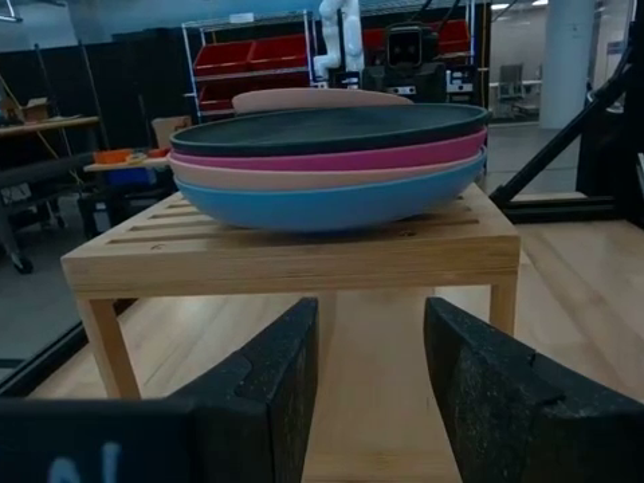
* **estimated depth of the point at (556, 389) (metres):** 0.061
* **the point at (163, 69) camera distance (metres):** 3.815
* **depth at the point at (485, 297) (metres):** 0.490
